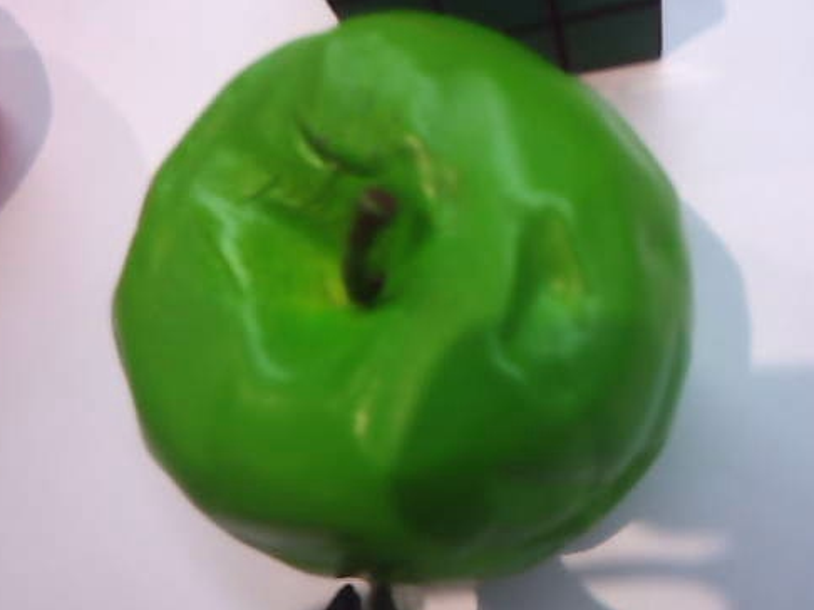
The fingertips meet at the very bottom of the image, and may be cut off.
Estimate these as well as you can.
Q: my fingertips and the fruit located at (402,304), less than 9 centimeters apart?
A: yep
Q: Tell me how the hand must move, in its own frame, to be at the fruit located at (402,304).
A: 0.5 centimeters to the right, then 3.8 centimeters up, then 0.8 centimeters forward
